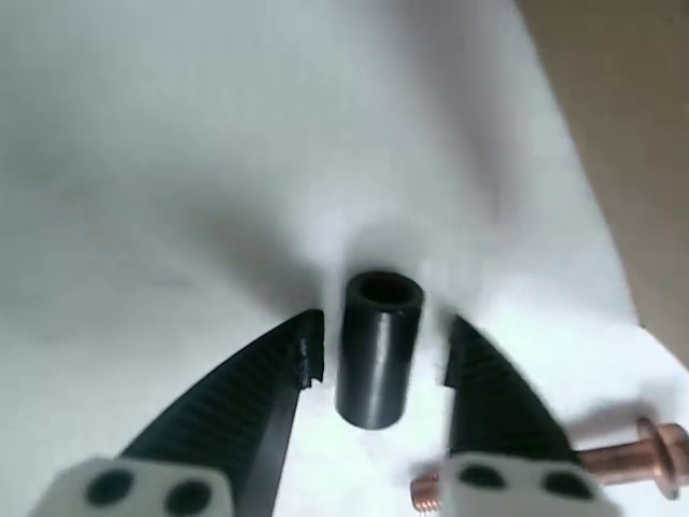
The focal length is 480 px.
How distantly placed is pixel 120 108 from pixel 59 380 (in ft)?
0.301

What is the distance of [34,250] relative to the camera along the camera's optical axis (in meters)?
0.132

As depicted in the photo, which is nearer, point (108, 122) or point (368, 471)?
point (108, 122)

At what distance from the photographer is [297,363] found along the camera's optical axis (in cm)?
12.1

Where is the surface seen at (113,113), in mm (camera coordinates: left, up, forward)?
(57, 35, 116)

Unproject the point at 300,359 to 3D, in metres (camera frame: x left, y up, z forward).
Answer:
(0.013, -0.025, 0.123)

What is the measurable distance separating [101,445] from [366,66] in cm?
15.1

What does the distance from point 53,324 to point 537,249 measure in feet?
0.462

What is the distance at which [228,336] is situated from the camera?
0.145 metres

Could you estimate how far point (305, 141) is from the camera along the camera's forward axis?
0.389ft

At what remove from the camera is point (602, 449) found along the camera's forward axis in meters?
0.146

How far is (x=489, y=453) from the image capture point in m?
0.083

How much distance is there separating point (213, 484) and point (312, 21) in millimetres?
93

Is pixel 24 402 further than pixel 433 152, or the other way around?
pixel 24 402

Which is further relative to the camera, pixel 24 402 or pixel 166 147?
pixel 24 402

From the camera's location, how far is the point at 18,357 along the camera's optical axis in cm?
14.9

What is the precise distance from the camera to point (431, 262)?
0.438ft
